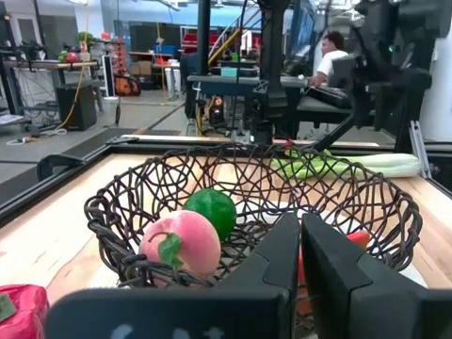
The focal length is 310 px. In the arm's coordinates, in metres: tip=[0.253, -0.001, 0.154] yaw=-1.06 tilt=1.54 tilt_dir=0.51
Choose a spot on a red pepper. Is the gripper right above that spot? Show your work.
Red pepper: at (26, 319)
Where the gripper would land: below the image
Offset right in the image ≈ -0.176 m
Offset up in the image ≈ 0.062 m
Image right, in the arm's axes = (cos(yaw), sin(yaw)) = (cos(-1.06), sin(-1.06)) = (0.489, -0.872)
Image up, in the arm's axes = (-sin(yaw), cos(yaw)) = (0.872, 0.489)
Move = offset right * image right + offset up * image up = -0.176 * (0.489, -0.872) + 0.062 * (0.872, 0.489) = (-0.032, 0.184) m
Target = tip + move = (0.253, -0.001) + (-0.032, 0.184) = (0.221, 0.183) m
Length of the move = sqrt((-0.032)^2 + 0.184^2) = 0.187 m
Lined up (within 0.02 m)? 0.187 >= 0.02, so no
